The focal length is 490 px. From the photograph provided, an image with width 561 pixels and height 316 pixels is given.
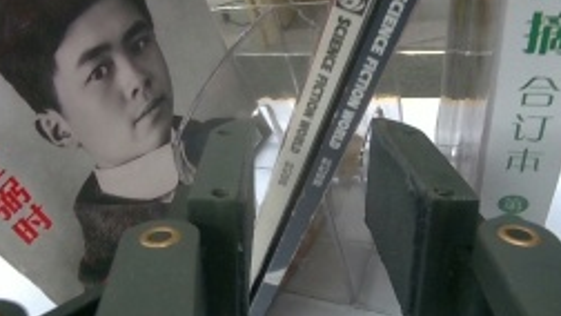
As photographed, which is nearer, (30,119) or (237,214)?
(237,214)

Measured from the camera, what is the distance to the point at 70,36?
267mm

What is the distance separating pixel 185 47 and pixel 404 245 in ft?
0.923

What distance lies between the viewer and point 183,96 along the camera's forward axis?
0.337 meters

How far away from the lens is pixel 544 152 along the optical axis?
4.28 inches

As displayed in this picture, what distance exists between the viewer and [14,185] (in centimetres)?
24.6

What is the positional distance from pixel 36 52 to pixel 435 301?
0.245 metres

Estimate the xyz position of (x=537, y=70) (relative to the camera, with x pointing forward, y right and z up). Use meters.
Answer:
(0.096, 0.051, 0.017)

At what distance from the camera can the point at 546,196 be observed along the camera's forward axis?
118 millimetres

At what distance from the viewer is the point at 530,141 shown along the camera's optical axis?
0.353 feet

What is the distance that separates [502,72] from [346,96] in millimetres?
32

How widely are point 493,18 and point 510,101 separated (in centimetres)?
1.8

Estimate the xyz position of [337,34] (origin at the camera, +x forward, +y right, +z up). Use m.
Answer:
(0.102, 0.012, 0.026)

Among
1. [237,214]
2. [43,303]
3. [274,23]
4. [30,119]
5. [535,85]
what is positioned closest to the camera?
[237,214]

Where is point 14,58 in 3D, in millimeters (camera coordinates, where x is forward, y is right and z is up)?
(242, -137, 51)

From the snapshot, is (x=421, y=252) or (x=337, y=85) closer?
(x=421, y=252)

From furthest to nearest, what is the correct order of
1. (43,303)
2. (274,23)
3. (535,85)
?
(43,303) > (274,23) > (535,85)

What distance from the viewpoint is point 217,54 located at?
0.359m

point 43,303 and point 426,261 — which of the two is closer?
point 426,261

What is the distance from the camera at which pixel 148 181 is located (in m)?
0.316

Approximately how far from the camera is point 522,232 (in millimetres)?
71

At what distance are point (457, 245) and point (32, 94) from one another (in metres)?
0.240
